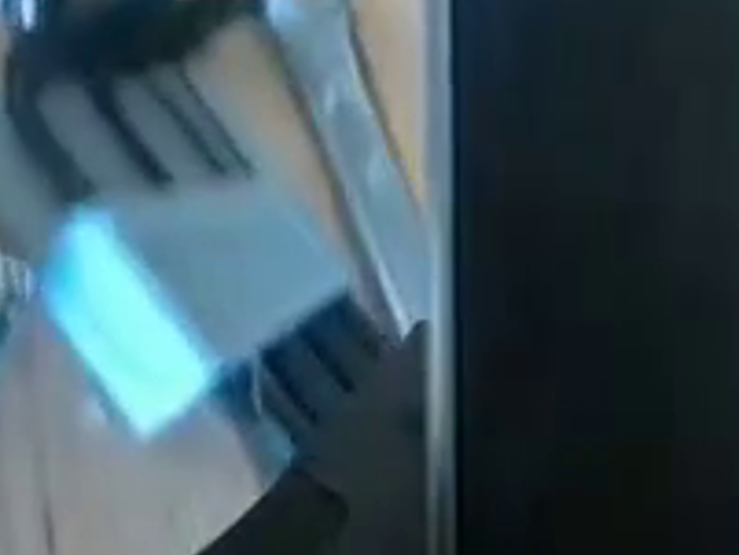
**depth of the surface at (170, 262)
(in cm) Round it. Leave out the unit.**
16

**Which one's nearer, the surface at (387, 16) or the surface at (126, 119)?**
surface at (126, 119)

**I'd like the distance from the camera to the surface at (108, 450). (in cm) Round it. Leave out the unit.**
17

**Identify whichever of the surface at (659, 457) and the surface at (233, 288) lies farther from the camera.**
surface at (233, 288)

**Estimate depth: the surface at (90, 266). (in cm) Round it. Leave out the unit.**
16

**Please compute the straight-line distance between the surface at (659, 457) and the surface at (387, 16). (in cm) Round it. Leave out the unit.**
18

